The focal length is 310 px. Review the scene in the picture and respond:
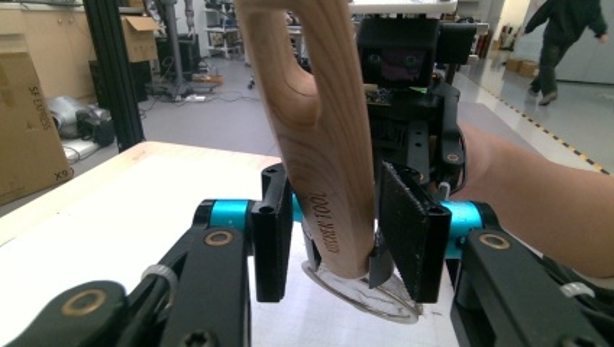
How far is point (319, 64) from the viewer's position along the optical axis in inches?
3.02

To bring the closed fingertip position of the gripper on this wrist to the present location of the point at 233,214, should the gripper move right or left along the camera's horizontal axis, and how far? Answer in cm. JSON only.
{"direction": "left", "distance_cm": 2.9}

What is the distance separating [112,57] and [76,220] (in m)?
0.967

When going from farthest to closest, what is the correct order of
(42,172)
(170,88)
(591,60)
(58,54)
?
(591,60), (170,88), (58,54), (42,172)

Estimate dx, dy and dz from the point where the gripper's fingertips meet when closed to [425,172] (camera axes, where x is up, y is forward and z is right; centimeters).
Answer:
(0.6, 4.4, 4.9)

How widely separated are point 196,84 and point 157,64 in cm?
45.8

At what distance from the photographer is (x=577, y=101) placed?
3873 mm

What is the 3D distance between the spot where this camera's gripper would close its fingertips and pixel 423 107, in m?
0.099

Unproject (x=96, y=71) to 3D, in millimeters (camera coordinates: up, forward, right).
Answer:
(866, 2668, -1798)

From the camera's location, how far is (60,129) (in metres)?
1.977

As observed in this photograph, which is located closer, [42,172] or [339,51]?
[339,51]

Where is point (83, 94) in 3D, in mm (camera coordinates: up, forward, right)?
(684, 2736, -1959)

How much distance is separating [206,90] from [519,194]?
3696mm

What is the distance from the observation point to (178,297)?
0.053 metres

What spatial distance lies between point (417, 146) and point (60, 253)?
1.303 feet

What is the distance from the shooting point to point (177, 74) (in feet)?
10.849

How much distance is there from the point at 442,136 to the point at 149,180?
0.472m

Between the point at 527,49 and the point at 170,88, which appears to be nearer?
the point at 170,88

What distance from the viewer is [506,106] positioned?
358.6cm

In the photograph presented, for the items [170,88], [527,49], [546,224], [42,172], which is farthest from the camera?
[527,49]

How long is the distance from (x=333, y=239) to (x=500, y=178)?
0.640ft

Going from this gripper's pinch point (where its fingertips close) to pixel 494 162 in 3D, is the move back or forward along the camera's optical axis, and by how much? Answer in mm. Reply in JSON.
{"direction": "forward", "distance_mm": 133}

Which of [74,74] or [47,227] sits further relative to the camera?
[74,74]

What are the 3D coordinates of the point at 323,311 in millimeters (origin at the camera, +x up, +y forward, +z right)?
(-136, 304, 17)

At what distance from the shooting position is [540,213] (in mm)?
262

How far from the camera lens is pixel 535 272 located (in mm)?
62

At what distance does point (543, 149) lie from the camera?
240.7cm
